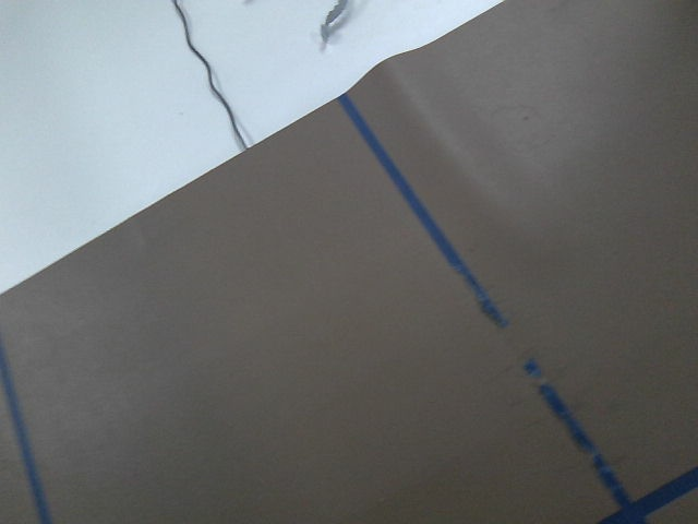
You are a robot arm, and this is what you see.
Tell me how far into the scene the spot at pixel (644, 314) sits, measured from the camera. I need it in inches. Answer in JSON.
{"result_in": 14.3}
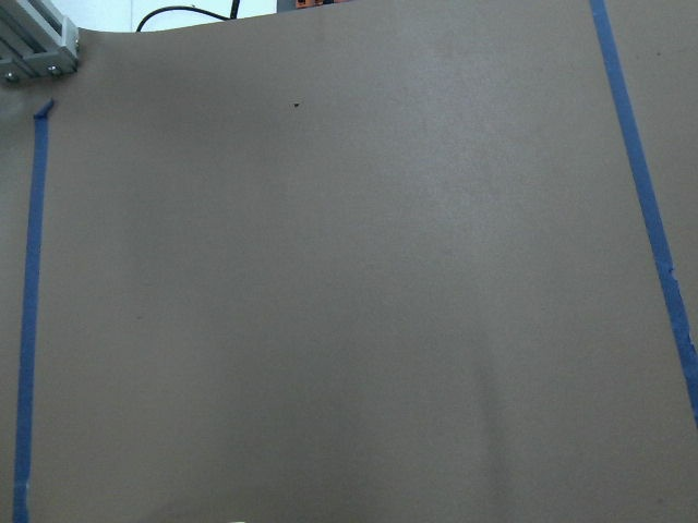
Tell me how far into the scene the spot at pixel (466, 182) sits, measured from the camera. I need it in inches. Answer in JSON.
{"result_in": 12.9}
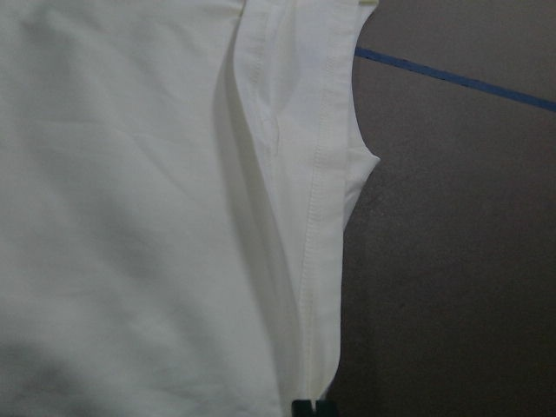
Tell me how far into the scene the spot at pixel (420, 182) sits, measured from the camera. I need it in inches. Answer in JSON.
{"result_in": 10.1}
